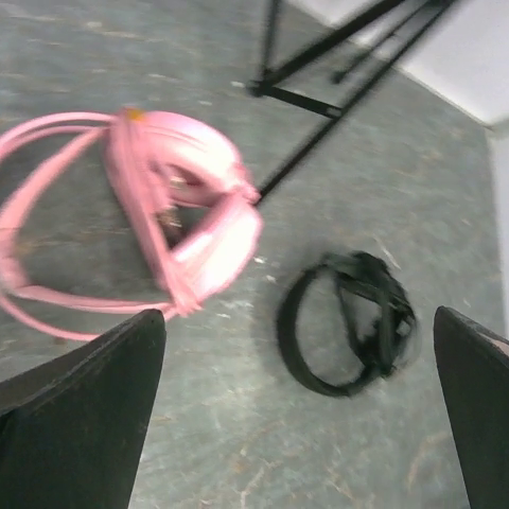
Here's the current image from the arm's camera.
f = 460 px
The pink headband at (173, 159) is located 24.1 centimetres from the end effector's fingertips.
